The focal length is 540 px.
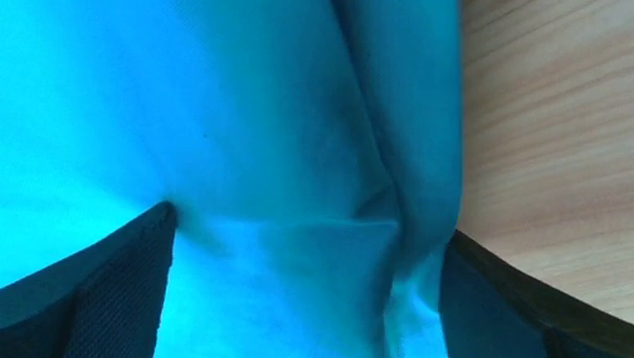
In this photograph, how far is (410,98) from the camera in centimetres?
11.8

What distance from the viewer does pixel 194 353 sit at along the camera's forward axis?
17.3cm

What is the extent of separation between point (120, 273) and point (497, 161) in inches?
3.49

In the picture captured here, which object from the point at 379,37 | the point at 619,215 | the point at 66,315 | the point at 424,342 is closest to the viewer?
the point at 66,315

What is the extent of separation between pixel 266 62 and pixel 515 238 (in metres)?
0.081

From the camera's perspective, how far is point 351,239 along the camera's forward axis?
138 mm

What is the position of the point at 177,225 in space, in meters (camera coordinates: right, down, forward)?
(-0.037, 0.012, 0.146)

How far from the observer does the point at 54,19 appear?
121 mm

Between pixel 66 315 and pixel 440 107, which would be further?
pixel 440 107

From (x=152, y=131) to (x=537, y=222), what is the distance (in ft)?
0.328

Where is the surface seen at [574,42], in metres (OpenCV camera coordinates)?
(0.052, -0.028, 0.109)

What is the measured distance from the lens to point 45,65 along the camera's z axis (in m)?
0.128

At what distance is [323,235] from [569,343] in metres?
0.072

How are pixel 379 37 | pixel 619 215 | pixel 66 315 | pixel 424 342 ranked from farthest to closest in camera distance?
pixel 424 342 > pixel 619 215 > pixel 379 37 > pixel 66 315

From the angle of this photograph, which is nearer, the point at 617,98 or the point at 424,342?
the point at 617,98

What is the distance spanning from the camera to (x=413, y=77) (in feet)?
0.380

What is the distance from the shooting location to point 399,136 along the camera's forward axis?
0.124m

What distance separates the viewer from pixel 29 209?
15.4cm

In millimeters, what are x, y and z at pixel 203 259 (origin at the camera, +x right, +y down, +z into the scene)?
(-31, 22, 150)

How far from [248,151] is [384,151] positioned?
0.105 ft

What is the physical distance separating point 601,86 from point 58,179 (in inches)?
5.36

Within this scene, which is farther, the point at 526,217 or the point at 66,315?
the point at 526,217

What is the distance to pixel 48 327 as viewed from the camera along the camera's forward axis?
0.076 m
